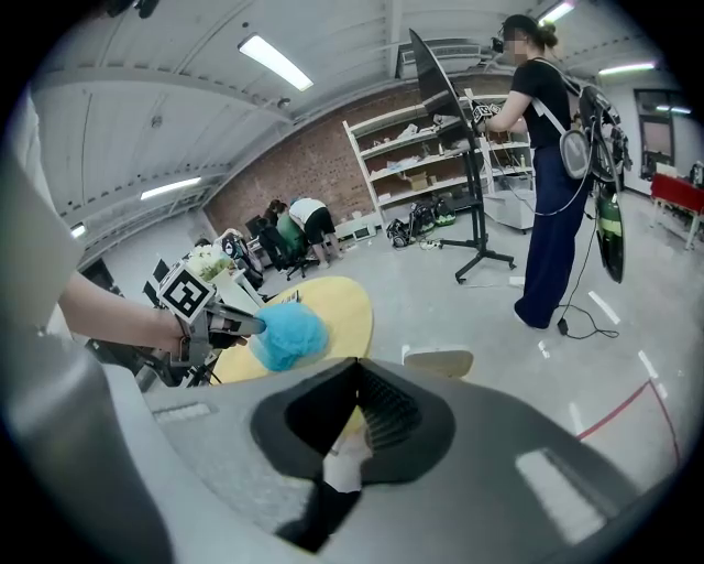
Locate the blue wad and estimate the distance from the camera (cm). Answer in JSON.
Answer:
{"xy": [289, 335], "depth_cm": 32.2}

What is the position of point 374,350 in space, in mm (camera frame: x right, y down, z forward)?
(126, 527, 1124)

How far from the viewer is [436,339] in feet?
3.28

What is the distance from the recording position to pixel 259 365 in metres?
0.39

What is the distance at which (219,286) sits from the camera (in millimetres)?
474

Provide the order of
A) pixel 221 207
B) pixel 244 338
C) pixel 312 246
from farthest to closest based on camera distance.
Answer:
pixel 221 207
pixel 312 246
pixel 244 338

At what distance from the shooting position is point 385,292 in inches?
63.81

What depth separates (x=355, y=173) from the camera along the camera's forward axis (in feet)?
9.54

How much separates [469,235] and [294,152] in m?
3.48

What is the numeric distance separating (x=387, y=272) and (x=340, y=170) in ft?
7.72

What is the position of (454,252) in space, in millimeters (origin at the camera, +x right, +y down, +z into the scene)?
(1100, -270, 1703)

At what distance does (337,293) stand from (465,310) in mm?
1032

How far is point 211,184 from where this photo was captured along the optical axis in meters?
3.20

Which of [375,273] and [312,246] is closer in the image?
[375,273]

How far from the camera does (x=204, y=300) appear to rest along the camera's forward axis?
19.3cm

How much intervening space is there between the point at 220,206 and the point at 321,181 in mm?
3054

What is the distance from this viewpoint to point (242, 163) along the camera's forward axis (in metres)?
2.92

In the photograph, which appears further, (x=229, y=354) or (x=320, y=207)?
(x=320, y=207)
